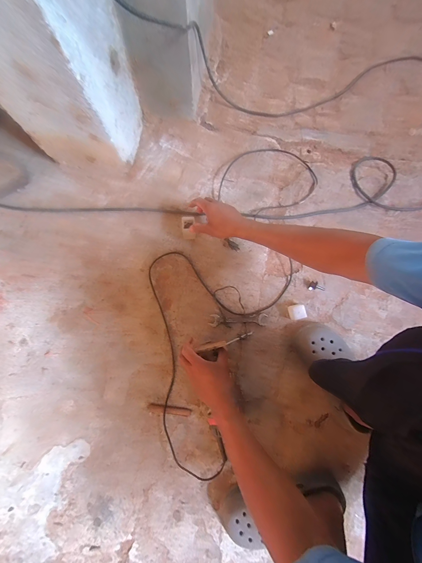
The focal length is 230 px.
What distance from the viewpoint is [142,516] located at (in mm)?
531

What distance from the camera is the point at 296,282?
62.1 centimetres

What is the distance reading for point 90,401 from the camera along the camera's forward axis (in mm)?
570

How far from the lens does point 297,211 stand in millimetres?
651

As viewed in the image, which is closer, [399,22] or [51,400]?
[51,400]

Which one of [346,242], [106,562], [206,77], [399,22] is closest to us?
[346,242]

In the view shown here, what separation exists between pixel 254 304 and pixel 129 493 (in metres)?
0.538

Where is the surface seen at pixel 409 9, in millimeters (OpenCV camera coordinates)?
(736, -1010, 853)

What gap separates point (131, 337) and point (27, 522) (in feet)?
1.510

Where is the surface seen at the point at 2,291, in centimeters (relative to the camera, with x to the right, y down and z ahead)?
(-55.7, 2.8, 61.4)

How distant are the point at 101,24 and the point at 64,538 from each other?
1090mm

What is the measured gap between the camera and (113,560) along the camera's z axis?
520 mm

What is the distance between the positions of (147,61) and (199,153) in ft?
0.764

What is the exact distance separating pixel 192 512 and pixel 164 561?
0.115m

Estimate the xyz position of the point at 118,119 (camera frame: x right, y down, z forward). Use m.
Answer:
(-0.223, -0.391, 0.554)

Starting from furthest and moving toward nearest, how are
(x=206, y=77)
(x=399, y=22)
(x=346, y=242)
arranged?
(x=399, y=22)
(x=206, y=77)
(x=346, y=242)

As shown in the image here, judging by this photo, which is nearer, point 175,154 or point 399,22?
point 175,154

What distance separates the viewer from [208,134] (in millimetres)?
695

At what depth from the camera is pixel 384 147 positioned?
0.751m

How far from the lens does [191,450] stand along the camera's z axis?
0.555 meters

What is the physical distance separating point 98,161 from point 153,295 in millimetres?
400

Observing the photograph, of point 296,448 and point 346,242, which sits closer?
point 346,242

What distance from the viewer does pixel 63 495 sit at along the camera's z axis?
0.535m
